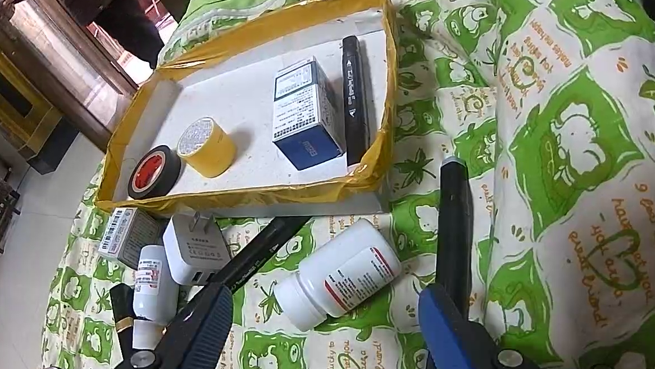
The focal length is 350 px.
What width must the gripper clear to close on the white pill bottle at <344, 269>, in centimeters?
3.5 cm
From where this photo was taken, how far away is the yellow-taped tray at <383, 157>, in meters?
0.175 m
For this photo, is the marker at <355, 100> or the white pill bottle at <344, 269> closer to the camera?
the white pill bottle
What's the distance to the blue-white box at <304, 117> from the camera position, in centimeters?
21.0 cm
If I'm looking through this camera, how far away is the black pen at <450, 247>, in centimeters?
16.6 cm
